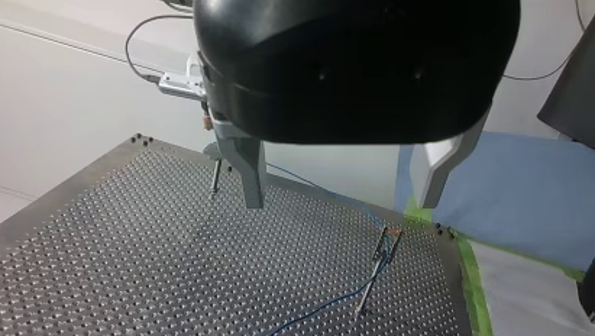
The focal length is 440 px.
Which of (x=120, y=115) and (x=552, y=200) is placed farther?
(x=120, y=115)

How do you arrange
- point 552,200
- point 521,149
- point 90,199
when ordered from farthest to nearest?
point 521,149 → point 552,200 → point 90,199

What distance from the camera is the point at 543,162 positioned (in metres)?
1.354

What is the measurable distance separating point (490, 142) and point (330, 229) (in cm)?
76.0

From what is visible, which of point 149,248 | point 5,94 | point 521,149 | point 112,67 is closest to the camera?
point 149,248

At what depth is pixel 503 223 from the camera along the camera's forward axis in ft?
4.017

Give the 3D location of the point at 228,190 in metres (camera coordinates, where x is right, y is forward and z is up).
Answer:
(-0.153, 0.972, -0.050)

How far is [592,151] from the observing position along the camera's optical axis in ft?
4.504

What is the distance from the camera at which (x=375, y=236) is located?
95.2 centimetres

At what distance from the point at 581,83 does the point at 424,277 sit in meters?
1.002

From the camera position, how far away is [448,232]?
3.460ft

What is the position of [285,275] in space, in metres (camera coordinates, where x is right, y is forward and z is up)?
(-0.020, 0.759, -0.188)

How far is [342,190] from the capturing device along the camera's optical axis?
157.3 cm

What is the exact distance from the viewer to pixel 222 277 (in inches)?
28.22

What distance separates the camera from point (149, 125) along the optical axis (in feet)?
5.297

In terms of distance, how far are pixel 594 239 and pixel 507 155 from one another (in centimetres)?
34.1

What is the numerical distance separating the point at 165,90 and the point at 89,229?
0.881 ft

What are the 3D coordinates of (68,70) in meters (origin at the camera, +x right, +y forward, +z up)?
(-0.799, 1.573, 0.341)

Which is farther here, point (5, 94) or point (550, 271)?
point (5, 94)

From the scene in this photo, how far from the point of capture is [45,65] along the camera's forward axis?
1581mm

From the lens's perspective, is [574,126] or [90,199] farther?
[574,126]

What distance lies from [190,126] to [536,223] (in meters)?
1.156

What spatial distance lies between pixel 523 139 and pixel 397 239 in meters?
0.963
